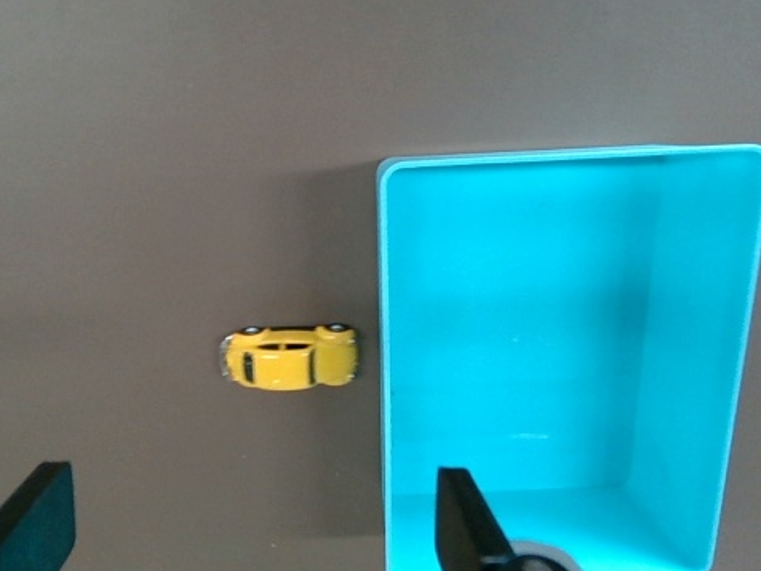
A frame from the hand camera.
**Measure the width of the car seen at [290, 355] from the image.**
50 mm.

**Calculate the distance from the bin seen at [537, 331] to the car seen at [290, 355].**
207 mm.

**Roughly how long would you say the car seen at [290, 355] is?**
108 mm.

